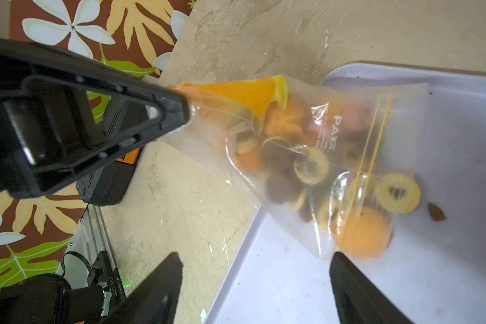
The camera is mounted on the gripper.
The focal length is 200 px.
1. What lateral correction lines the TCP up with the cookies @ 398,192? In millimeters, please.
I'd say 117 mm to the right.
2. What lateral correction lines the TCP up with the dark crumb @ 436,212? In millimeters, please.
I'd say 136 mm to the right.
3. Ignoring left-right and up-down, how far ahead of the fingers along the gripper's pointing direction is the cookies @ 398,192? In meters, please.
Around 0.070 m forward.
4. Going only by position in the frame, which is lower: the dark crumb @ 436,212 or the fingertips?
In the frame, the fingertips appear lower than the dark crumb @ 436,212.
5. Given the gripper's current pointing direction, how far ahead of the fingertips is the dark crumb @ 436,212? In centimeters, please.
5.3 cm from the fingertips.
